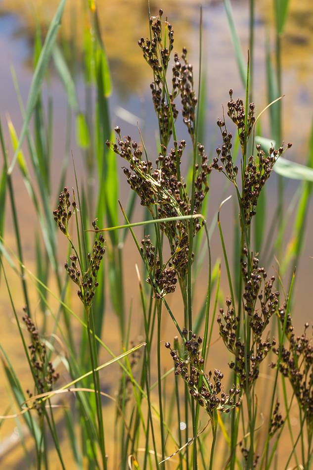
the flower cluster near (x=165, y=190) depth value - 254 mm.
